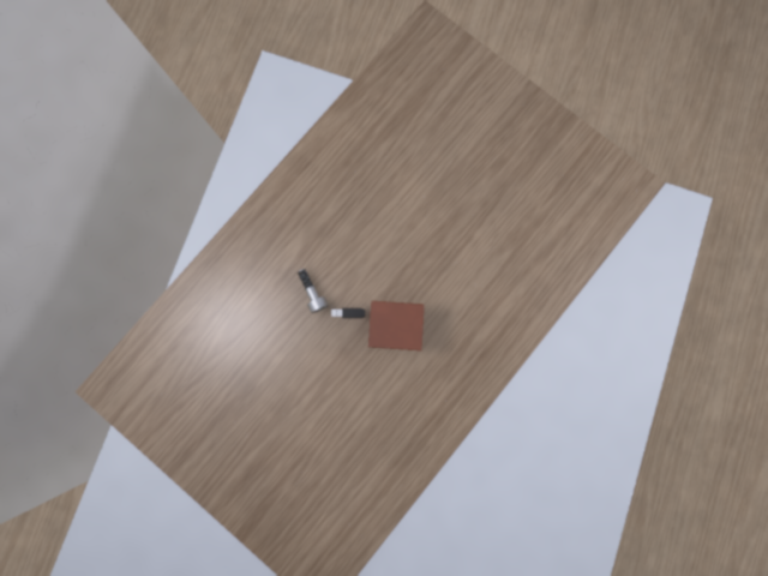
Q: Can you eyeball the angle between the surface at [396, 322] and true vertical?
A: 90°
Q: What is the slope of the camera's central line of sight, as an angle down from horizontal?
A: 84°
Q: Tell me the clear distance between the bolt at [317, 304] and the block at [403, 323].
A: 5.1 cm
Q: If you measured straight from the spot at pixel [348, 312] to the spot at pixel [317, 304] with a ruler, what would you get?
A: 3.8 cm
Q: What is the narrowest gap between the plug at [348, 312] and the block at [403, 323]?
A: 0.8 cm
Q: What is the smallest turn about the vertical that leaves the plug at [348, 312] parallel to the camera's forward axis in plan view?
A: 90°
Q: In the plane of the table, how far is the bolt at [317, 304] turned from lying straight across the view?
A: 63°
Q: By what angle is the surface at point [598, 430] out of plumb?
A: 90°
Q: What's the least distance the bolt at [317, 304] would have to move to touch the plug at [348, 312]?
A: 0.6 cm
